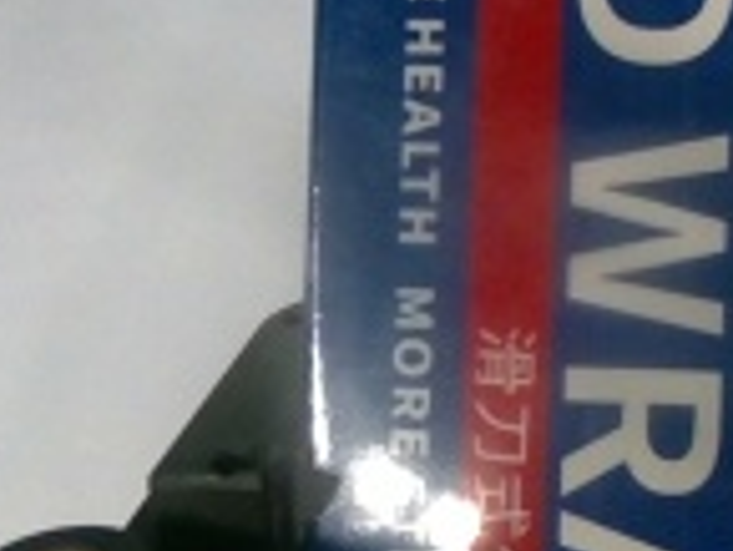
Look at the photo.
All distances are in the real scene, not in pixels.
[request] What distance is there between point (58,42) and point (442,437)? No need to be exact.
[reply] 24 cm
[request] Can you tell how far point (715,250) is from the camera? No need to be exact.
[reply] 6 cm
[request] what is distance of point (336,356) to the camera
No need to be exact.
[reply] 6 cm
